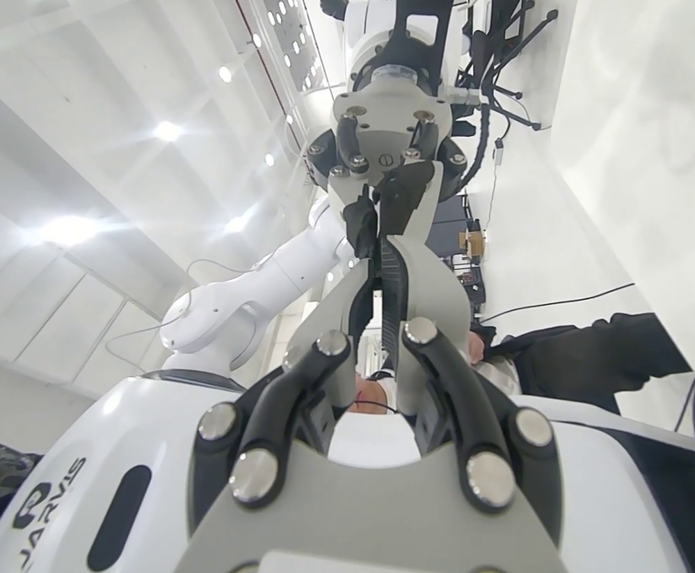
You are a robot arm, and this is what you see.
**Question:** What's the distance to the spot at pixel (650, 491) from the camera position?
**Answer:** The depth is 11 in.

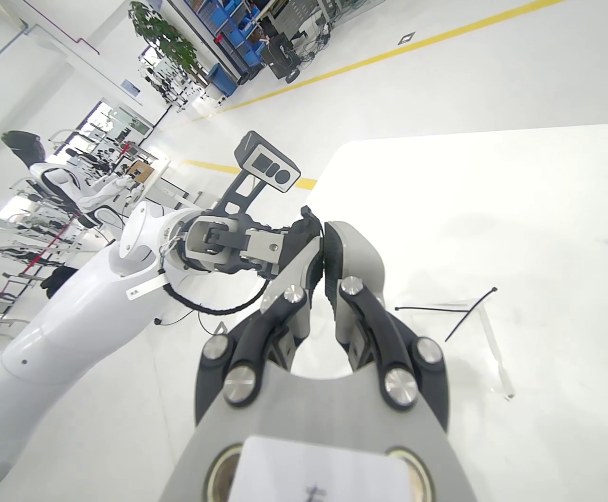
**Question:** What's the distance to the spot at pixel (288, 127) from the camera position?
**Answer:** The depth is 100 in.

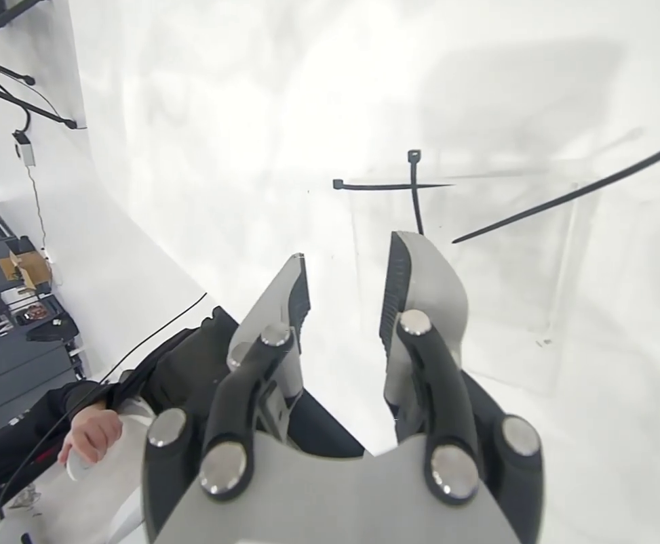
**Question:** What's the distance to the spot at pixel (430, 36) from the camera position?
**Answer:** The depth is 5 in.

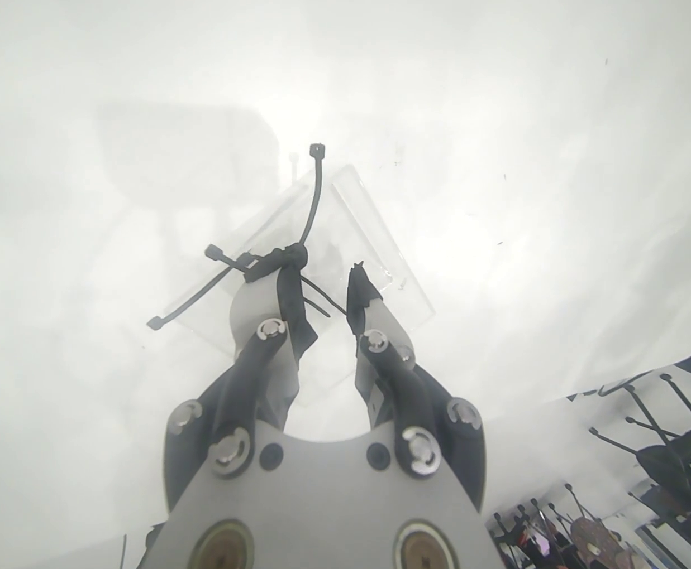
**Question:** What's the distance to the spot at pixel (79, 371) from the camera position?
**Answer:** The depth is 5 in.

